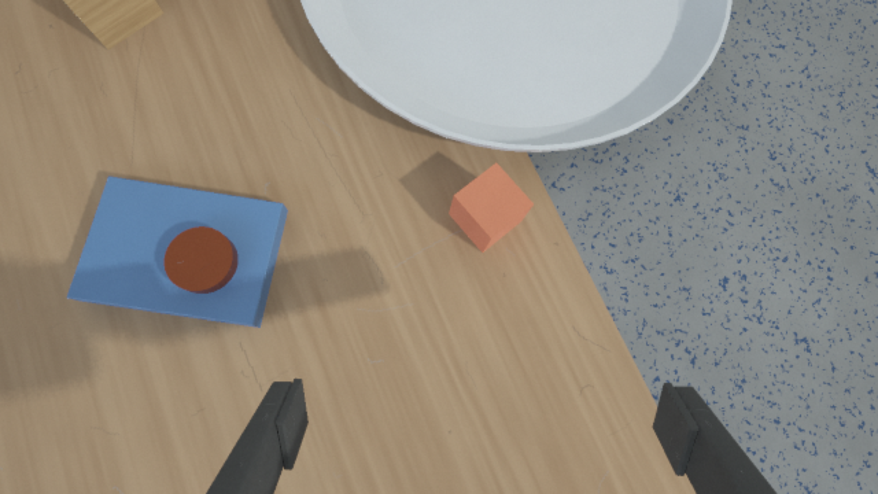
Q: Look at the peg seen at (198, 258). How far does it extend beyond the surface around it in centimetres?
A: 0.7
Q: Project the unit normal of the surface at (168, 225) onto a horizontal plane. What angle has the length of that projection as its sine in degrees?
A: 0
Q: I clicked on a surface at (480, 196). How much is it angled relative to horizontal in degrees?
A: 0
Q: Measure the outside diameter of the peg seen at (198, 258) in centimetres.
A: 2.7
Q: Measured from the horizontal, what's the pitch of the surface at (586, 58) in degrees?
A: 0
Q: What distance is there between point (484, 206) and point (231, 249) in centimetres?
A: 10.6
